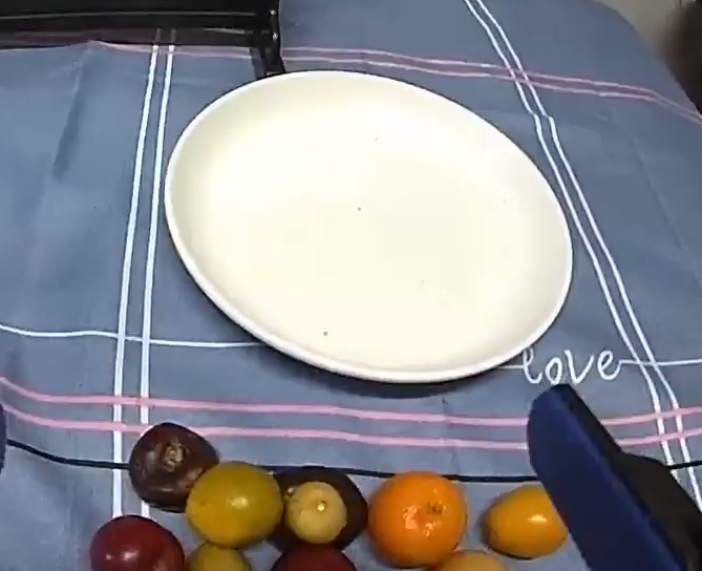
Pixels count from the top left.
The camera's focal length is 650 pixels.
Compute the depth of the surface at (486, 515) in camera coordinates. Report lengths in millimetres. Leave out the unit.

306

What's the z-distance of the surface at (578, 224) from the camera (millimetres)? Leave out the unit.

452

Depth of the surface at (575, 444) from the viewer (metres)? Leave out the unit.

0.097

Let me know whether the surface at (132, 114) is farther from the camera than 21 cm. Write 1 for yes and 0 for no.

1

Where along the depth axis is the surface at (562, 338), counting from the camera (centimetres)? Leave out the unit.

38.9

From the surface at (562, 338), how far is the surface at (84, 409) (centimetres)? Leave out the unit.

28.0

